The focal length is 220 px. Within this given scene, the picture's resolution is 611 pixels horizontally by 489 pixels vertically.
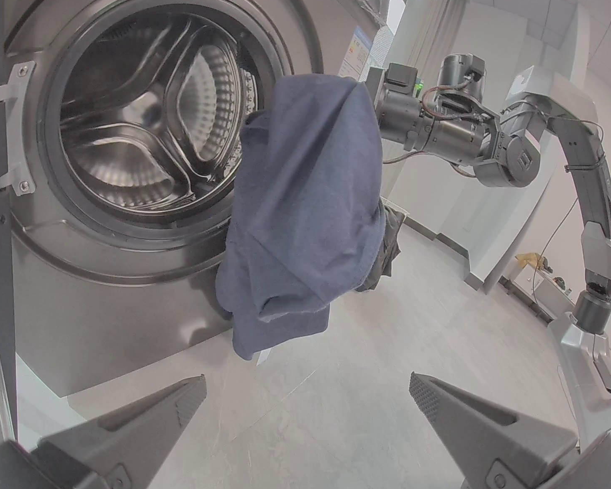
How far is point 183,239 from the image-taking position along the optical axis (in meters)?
0.30

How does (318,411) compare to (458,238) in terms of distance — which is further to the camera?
(458,238)

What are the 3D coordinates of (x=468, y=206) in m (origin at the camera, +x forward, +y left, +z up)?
(2.092, -1.829, 0.466)

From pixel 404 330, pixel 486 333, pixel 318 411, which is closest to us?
pixel 318 411

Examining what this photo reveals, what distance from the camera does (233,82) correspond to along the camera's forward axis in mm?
473

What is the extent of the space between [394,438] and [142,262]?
2.119ft

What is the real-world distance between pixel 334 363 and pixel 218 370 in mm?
309

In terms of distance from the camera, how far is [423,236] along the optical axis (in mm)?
2274

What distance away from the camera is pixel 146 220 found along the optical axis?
28.7 centimetres

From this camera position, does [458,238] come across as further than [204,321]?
Yes

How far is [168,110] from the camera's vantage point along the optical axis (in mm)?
399

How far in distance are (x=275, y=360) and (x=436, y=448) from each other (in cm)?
50.1

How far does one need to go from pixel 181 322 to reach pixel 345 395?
0.42 metres

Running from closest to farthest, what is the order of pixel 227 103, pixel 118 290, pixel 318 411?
pixel 118 290
pixel 318 411
pixel 227 103

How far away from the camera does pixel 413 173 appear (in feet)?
7.44

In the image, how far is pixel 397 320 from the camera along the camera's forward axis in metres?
0.80

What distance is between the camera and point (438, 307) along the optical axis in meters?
1.02

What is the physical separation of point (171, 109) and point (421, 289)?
1.32 m

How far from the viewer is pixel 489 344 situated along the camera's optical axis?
0.87 meters

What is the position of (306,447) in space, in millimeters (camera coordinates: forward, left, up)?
(326, -2, -408)

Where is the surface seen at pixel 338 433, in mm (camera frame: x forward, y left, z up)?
(370, -76, -414)

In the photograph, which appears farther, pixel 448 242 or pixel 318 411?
pixel 448 242

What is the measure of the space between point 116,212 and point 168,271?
0.391 ft
